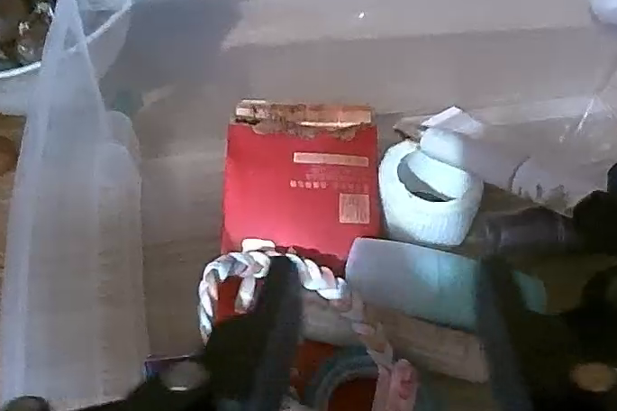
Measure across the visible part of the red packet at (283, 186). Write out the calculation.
Actual span ≈ 5.3 cm
Edge pixels: (224, 184), (377, 191)
Span in the image = √((377 - 224)² + (191 - 184)²) = 153 px
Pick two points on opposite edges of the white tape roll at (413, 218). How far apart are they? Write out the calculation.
Actual span ≈ 3.7 cm
Edge pixels: (378, 179), (472, 220)
Span in the image = √((472 - 378)² + (220 - 179)²) = 103 px
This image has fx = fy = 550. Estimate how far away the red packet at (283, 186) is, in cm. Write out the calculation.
Distance = focal length × actual span / span in the image = 550 × 5.3 / 153 = 19.1 cm
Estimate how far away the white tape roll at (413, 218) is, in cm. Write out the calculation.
Distance = focal length × actual span / span in the image = 550 × 3.7 / 103 = 19.8 cm
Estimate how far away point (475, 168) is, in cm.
20.5
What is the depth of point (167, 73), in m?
0.20
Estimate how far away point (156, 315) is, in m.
0.17
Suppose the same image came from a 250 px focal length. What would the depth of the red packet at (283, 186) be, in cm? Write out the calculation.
Distance = focal length × actual span / span in the image = 250 × 5.3 / 153 = 8.7 cm
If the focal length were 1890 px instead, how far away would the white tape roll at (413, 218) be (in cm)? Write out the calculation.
Distance = focal length × actual span / span in the image = 1890 × 3.7 / 103 = 67.9 cm
